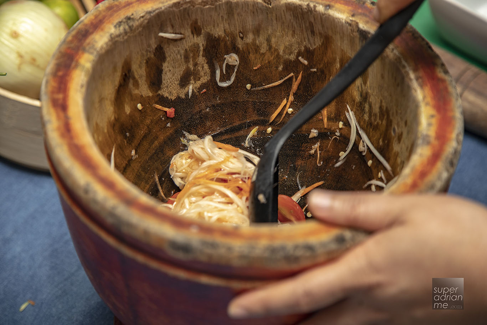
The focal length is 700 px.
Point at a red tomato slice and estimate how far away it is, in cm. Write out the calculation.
Position in the image: (288, 210)
Opposite edges: (277, 196), (299, 221)
Apparent size = sqrt((299 - 277)**2 + (221 - 196)**2) = 33 px
Real size ~ 2.1 cm
Distance from the camera = focal length * real size / apparent size = 700 * 2.1 / 33 = 44.5 cm
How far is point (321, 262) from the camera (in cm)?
31.8
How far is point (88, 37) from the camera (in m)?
0.392
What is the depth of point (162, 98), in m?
0.462
